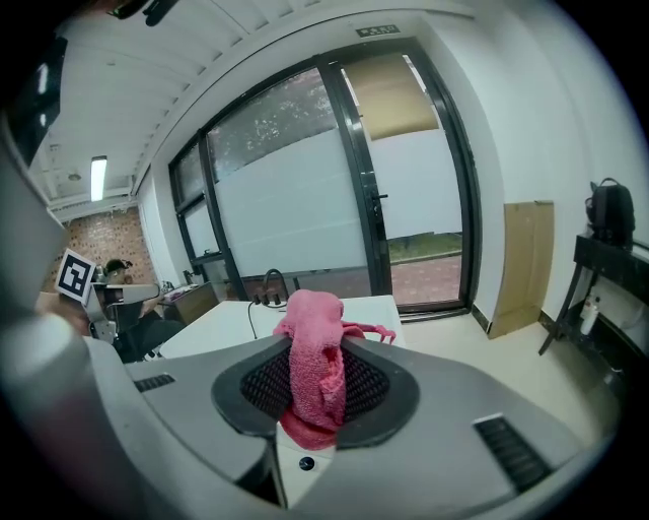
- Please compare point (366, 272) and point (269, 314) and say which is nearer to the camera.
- Point (269, 314)
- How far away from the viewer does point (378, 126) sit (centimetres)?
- ~92.4 cm
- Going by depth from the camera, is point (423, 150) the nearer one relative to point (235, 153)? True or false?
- True
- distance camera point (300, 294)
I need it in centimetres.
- ~10.7 cm
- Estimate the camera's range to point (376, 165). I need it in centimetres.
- ~103.3 cm
